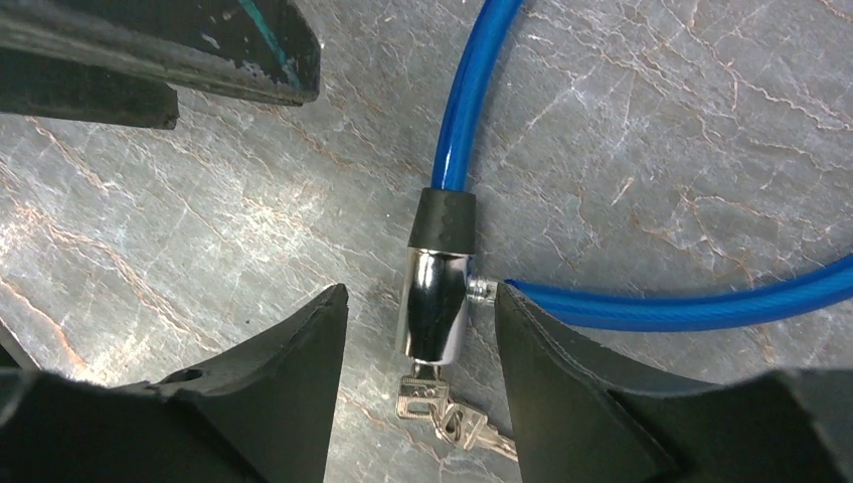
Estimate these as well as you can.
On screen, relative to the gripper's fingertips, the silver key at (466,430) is lower.
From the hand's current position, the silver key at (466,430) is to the right.
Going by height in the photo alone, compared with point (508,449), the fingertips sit higher.
